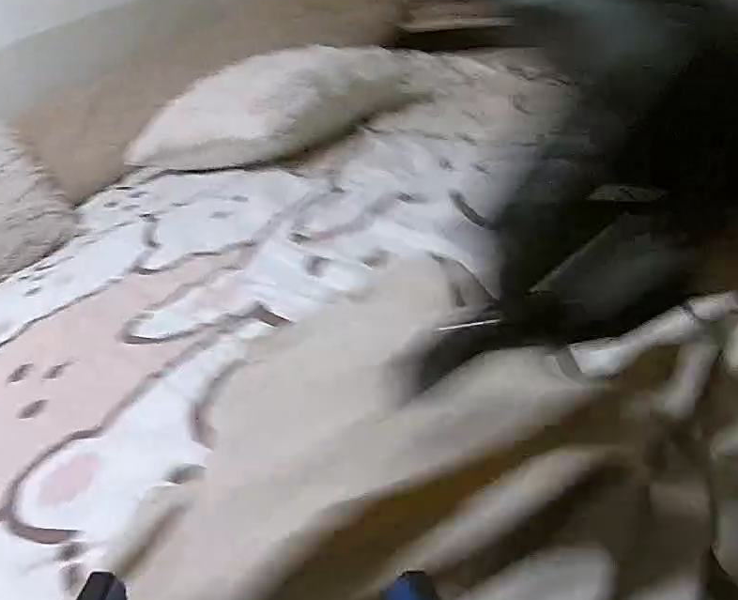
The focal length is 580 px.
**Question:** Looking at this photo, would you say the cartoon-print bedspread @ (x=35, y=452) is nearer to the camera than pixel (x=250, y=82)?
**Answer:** yes

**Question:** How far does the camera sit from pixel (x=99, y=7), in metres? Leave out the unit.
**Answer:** 1.181

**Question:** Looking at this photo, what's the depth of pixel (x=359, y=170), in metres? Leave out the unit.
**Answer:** 0.684

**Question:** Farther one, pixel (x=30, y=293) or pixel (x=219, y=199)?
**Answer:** pixel (x=219, y=199)

